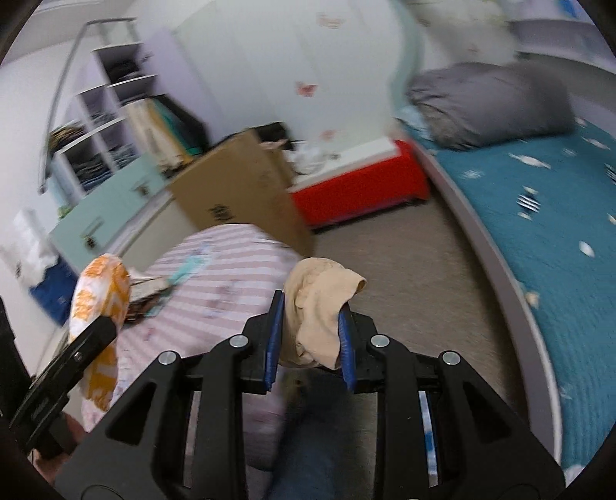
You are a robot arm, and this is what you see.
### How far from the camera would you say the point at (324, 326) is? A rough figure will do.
~4 in

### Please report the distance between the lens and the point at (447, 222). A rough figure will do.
~45 in

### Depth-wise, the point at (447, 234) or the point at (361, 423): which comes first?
the point at (361, 423)

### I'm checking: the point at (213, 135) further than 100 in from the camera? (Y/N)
N

